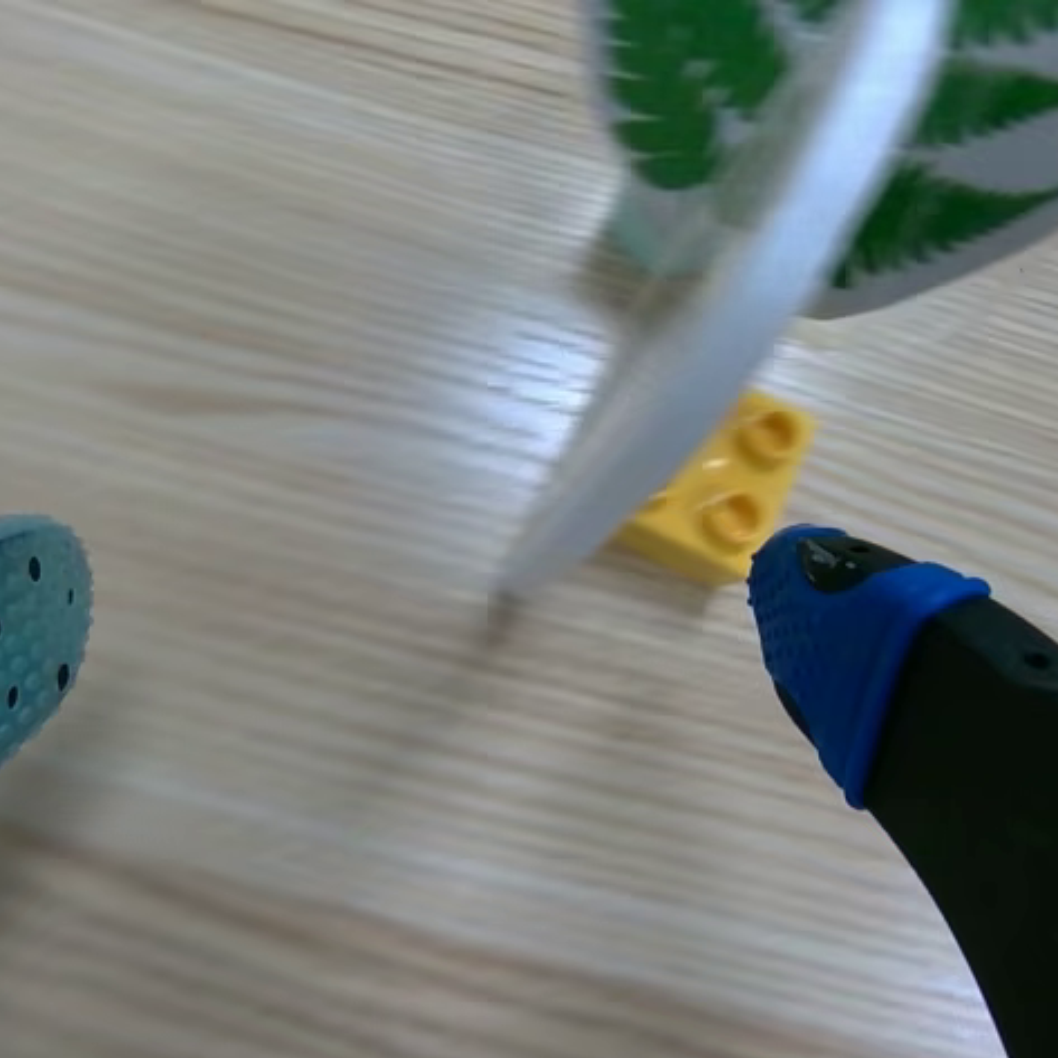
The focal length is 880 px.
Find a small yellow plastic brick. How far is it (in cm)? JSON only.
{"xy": [723, 495], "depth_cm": 15.1}
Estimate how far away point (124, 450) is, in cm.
16.7
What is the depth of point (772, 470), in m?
0.15
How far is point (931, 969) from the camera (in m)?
0.16
